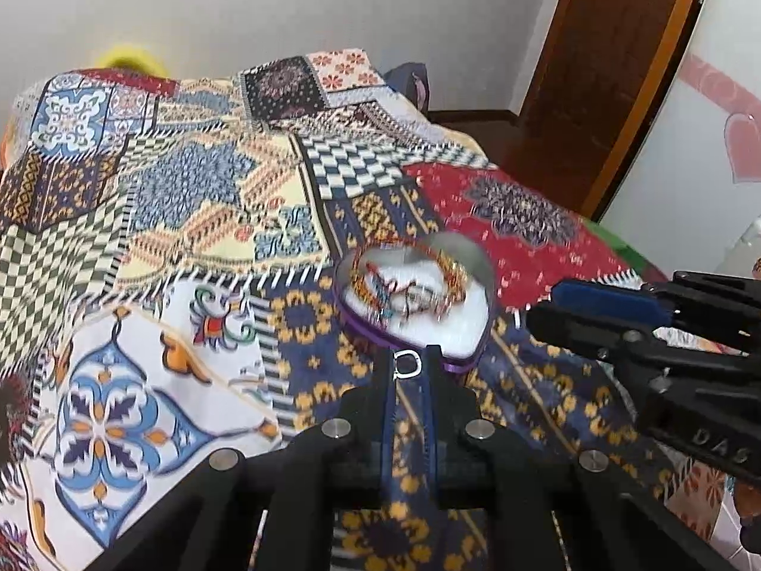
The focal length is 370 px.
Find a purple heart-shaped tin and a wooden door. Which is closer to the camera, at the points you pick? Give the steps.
Purple heart-shaped tin: pixel (468, 360), depth: about 18.2 cm
Wooden door: pixel (619, 30), depth: about 130.5 cm
Comparison: 18.2 < 130.5
Closer to the camera: purple heart-shaped tin
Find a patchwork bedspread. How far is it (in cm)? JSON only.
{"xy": [130, 418], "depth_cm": 12.4}
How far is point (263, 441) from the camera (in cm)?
15.9
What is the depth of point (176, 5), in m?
0.81
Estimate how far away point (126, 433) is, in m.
0.12
